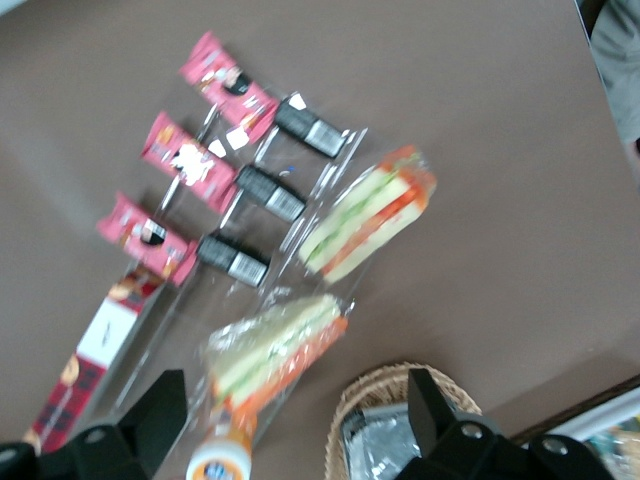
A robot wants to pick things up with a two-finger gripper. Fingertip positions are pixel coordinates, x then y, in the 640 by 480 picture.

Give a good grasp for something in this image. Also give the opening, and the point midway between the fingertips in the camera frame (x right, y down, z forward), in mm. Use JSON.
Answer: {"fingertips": [[296, 155], [322, 110]], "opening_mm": 52, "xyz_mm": [-15, -111, 397]}

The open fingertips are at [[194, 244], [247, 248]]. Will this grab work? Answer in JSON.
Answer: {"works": false, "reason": "finger_hits_object"}

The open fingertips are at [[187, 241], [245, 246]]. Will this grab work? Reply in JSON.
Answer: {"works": false, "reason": "finger_hits_object"}

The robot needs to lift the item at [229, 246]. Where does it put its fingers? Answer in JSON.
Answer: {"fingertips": [[214, 271], [227, 221]]}

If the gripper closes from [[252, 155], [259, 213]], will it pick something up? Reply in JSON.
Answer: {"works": true}

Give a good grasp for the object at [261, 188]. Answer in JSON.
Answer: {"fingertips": [[260, 212], [286, 169]]}

